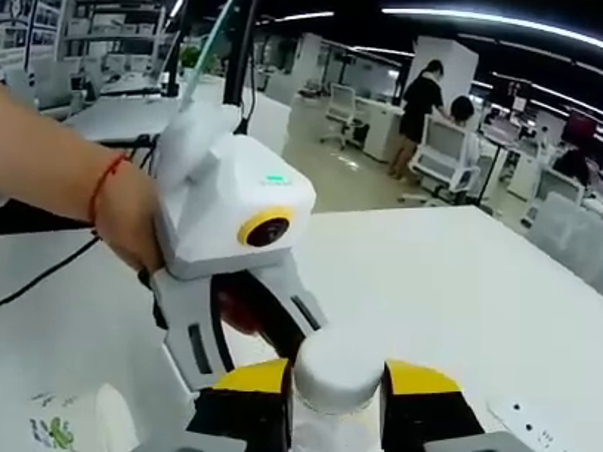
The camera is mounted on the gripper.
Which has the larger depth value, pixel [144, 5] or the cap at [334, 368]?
pixel [144, 5]
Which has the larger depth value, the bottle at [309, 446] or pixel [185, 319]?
the bottle at [309, 446]
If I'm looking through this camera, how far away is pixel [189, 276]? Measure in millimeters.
~146 millimeters
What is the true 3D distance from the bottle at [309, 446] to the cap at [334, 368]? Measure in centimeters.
~17.9 centimeters
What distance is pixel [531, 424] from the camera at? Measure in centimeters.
~22.9 centimeters
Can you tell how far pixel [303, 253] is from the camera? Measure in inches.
~18.8 inches
